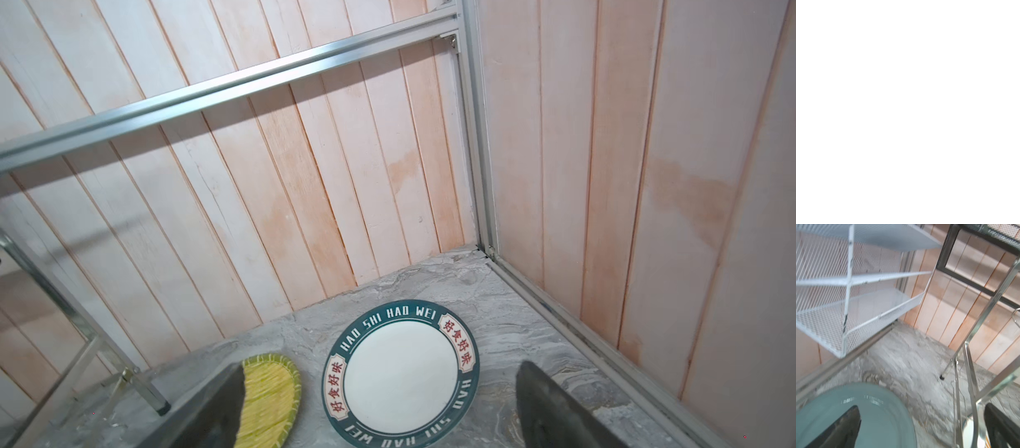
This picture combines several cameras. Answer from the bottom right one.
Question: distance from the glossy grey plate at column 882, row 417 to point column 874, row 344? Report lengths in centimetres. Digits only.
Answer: 22

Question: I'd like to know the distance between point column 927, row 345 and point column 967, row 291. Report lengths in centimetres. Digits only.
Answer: 24

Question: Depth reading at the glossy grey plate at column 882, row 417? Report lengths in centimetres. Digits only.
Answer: 26

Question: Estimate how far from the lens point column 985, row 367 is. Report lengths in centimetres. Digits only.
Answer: 52

